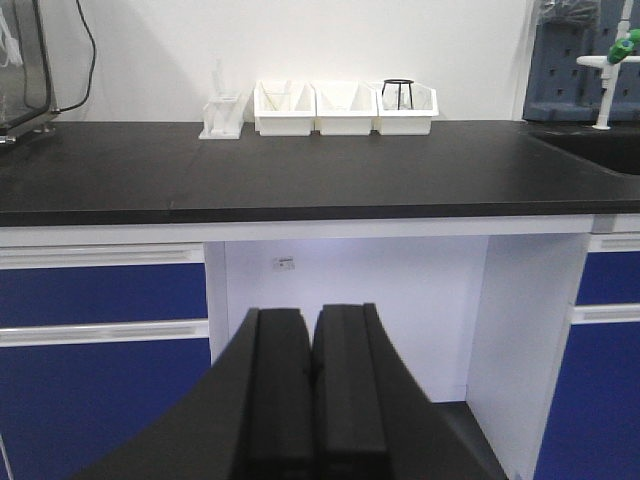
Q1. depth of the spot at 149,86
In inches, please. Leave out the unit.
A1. 54.9

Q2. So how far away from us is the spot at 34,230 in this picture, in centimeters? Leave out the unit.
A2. 75.8

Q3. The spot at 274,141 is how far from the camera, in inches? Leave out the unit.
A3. 46.8

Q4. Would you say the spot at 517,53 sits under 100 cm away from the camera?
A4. no

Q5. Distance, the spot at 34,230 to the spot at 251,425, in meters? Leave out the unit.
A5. 0.792

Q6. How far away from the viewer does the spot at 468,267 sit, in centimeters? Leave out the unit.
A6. 125.8

